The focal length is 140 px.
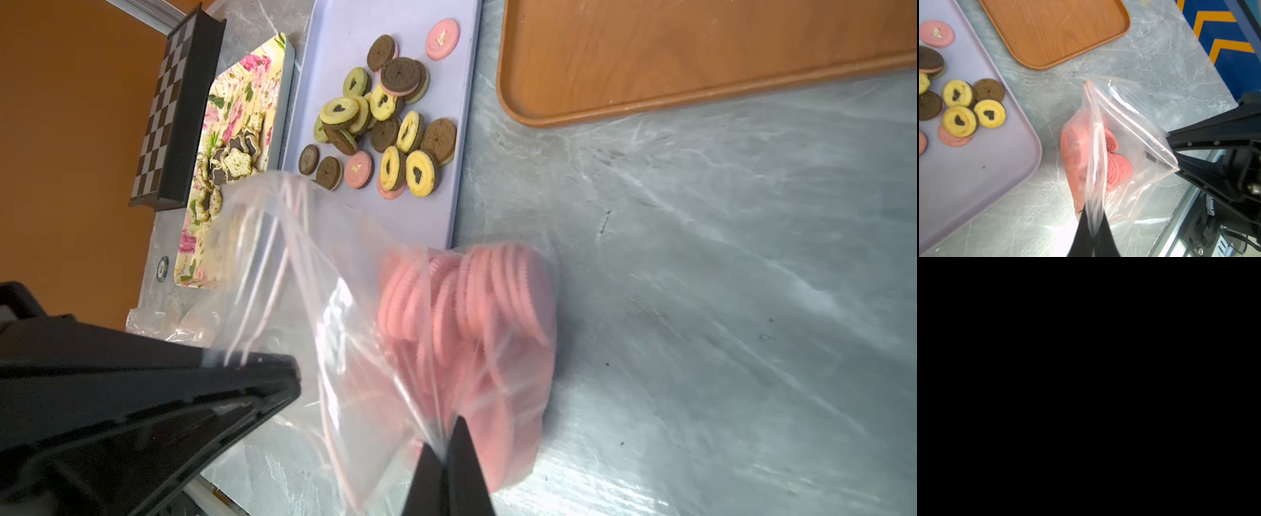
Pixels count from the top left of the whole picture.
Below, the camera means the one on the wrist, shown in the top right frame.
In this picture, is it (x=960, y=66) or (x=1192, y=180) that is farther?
(x=960, y=66)

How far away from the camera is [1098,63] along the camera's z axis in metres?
0.241

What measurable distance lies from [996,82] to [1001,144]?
69 mm

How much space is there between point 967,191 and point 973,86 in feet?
0.364

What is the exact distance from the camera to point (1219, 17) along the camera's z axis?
342 mm

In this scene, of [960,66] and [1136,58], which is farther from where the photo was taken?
[1136,58]

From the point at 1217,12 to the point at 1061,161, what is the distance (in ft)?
1.608

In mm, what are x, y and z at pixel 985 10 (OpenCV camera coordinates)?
(-135, -144, 188)

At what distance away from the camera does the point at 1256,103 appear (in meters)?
0.094

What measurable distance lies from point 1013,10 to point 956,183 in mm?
217

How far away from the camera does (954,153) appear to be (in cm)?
16.0

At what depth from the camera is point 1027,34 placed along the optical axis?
20.5 cm

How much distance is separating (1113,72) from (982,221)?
25.8cm

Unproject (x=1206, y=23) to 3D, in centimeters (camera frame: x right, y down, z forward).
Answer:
(30.8, -25.9, 36.7)

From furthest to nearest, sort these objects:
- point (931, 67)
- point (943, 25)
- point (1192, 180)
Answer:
1. point (943, 25)
2. point (931, 67)
3. point (1192, 180)

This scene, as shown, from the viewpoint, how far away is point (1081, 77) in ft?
0.740

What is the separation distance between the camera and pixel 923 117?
150mm

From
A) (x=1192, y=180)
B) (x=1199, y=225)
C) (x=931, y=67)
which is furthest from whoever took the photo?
(x=1199, y=225)

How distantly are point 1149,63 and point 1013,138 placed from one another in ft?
0.884

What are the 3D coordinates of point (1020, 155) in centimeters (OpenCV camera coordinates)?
(-8.5, 3.1, 18.0)

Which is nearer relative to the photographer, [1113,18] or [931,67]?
[931,67]

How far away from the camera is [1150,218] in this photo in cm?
22.7

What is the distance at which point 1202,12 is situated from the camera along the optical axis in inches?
14.18
